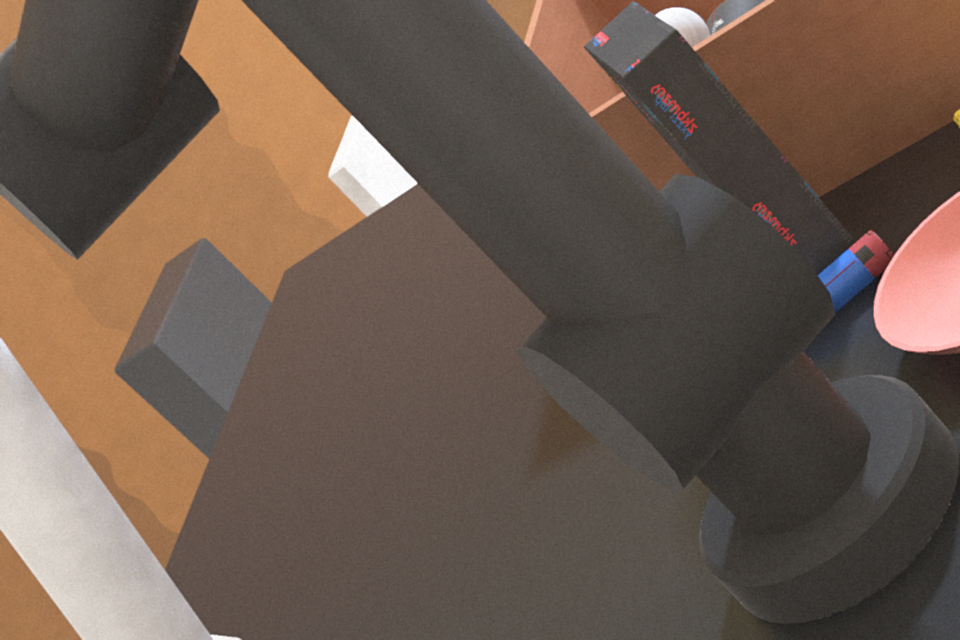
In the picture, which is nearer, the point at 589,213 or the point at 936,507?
the point at 589,213

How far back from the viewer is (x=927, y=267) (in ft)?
3.300

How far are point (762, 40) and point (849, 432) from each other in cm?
30.8

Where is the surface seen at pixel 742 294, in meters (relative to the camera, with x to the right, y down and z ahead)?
(0.110, -0.011, 0.834)

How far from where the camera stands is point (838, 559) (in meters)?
0.860

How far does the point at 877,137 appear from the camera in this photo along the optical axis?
3.735 ft

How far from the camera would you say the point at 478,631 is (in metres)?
1.085

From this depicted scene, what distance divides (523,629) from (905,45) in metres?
0.383

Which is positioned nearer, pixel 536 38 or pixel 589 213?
pixel 589 213

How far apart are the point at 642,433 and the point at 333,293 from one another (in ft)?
2.705

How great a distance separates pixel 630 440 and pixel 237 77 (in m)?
2.772

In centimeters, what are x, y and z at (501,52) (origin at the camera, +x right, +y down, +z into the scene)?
(0.9, -10.7, 79.7)

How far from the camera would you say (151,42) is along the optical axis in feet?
2.839

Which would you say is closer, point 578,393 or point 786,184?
point 578,393

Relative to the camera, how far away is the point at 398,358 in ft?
4.703

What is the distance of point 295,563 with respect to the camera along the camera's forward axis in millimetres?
1308

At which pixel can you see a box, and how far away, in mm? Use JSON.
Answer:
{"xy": [714, 130], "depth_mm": 1039}

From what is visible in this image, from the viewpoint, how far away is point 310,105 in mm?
3594
